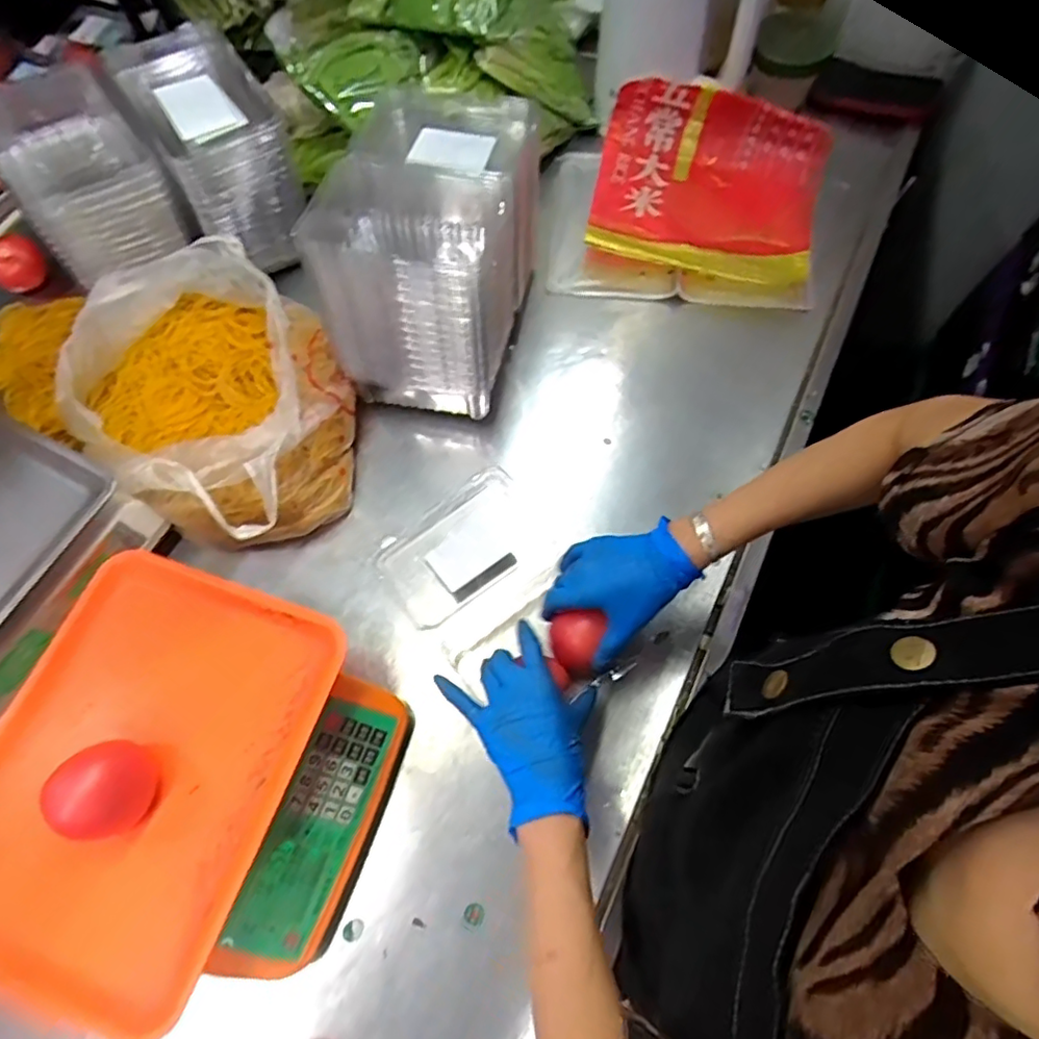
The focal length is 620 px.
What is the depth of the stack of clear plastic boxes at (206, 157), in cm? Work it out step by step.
Edges: (160, 35), (295, 263)
True span ≈ 30.9 cm
Apparent span = √((295 - 160)² + (263 - 35)²) = 265 px
Depth = focal length × true span / apparent span = 620 × 30.9 / 265 = 72.3 cm
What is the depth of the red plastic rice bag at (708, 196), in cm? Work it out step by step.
Edges: (600, 157), (817, 201)
True span ≈ 26.6 cm
Apparent span = √((817 - 600)² + (201 - 157)²) = 221 px
Depth = focal length × true span / apparent span = 620 × 26.6 / 221 = 74.6 cm
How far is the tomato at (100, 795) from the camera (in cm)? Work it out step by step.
Edges: (41, 789), (158, 789)
True span ≈ 8.4 cm
Apparent span = 158 - 41 = 117 px
Depth = focal length × true span / apparent span = 620 × 8.4 / 117 = 44.5 cm
